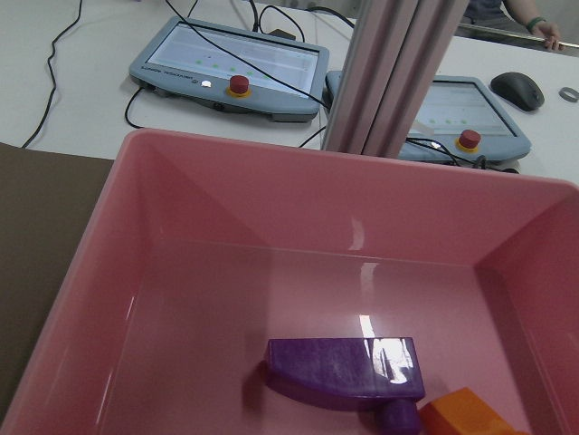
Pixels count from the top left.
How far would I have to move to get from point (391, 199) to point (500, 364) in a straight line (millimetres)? 147
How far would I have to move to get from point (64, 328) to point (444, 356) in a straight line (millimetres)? 253
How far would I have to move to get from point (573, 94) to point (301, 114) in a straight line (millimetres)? 643
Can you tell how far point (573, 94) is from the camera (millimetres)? 892
